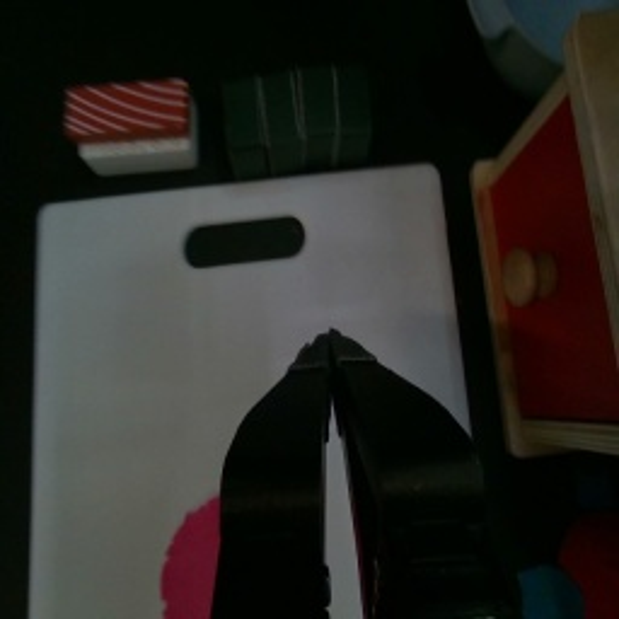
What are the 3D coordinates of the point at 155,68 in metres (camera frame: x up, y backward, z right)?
(0.138, -0.286, -0.115)

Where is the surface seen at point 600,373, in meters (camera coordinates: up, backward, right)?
(-0.023, -0.180, 0.141)

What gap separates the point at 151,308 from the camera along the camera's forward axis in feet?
0.848

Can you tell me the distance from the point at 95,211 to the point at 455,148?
263 mm

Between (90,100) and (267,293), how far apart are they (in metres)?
0.148

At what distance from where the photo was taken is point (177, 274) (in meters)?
0.262

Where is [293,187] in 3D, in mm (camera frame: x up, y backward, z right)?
(66, -271, -10)

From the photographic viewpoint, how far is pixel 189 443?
0.245 m

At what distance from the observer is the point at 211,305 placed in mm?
259

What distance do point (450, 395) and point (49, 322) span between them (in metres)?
0.274

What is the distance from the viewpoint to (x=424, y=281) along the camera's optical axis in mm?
261

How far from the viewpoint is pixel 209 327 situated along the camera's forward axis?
0.256 m

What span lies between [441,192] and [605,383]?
137mm

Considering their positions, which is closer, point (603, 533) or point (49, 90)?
point (603, 533)

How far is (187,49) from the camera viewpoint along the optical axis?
28.8cm

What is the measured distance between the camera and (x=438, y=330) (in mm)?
256

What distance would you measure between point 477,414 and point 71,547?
0.267 m

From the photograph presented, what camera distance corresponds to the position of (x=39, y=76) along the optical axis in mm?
287

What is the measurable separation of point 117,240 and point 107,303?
1.35 inches
